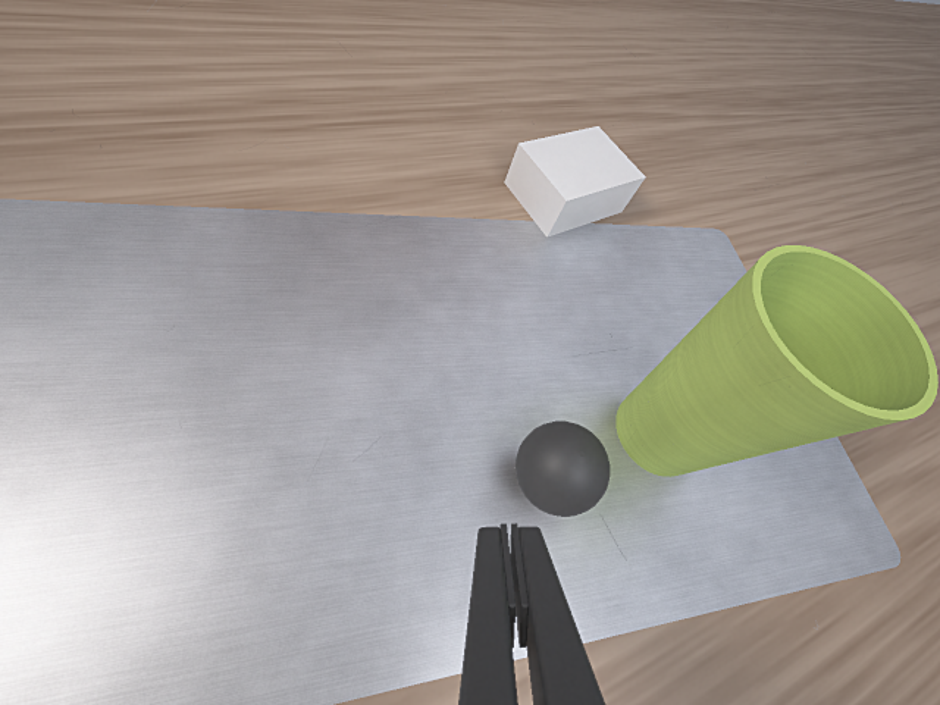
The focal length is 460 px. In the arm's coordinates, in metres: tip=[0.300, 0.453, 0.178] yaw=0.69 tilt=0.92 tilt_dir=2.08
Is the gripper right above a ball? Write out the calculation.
Ball: pixel (563, 469)
Spot straight below the gripper: (450, 567)
Offset right in the picture ≈ 0.037 m
Offset up in the picture ≈ 0.032 m
Picture right, in the arm's axes = (cos(yaw), sin(yaw)) = (cos(0.69), sin(0.69)) = (0.771, 0.637)
Picture up, in the arm's axes = (-sin(yaw), cos(yaw)) = (-0.637, 0.771)
Move = offset right * picture right + offset up * picture up = 0.037 * (0.771, 0.637) + 0.032 * (-0.637, 0.771) = (0.008, 0.048) m
New position = tip + move = (0.300, 0.453) + (0.008, 0.048) = (0.308, 0.501) m
Distance to move = sqrt(0.008^2 + 0.048^2) = 0.049 m
Lined up (within 0.02 m)? 0.049 >= 0.02, so no
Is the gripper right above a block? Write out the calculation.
Block: pixel (572, 179)
Spot straight below the gripper: (450, 567)
Offset right in the picture ≈ 0.066 m
Offset up in the picture ≈ 0.210 m
Picture right, in the arm's axes = (cos(yaw), sin(yaw)) = (cos(0.69), sin(0.69)) = (0.771, 0.637)
Picture up, in the arm's axes = (-sin(yaw), cos(yaw)) = (-0.637, 0.771)
Move = offset right * picture right + offset up * picture up = 0.066 * (0.771, 0.637) + 0.210 * (-0.637, 0.771) = (-0.083, 0.204) m
New position = tip + move = (0.300, 0.453) + (-0.083, 0.204) = (0.217, 0.657) m
Distance to move = sqrt((-0.083)^2 + 0.204^2) = 0.220 m
Lined up (within 0.02 m)? 0.220 >= 0.02, so no
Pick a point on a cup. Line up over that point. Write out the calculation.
Cup: pixel (763, 387)
Spot straight below the gripper: (450, 567)
Offset right in the picture ≈ 0.083 m
Offset up in the picture ≈ 0.046 m
Picture right, in the arm's axes = (cos(yaw), sin(yaw)) = (cos(0.69), sin(0.69)) = (0.771, 0.637)
Picture up, in the arm's axes = (-sin(yaw), cos(yaw)) = (-0.637, 0.771)
Move = offset right * picture right + offset up * picture up = 0.083 * (0.771, 0.637) + 0.046 * (-0.637, 0.771) = (0.035, 0.088) m
New position = tip + move = (0.300, 0.453) + (0.035, 0.088) = (0.335, 0.541) m
Distance to move = sqrt(0.035^2 + 0.088^2) = 0.095 m
Lined up before the move (within 0.02 m)? 0.095 >= 0.02, so no
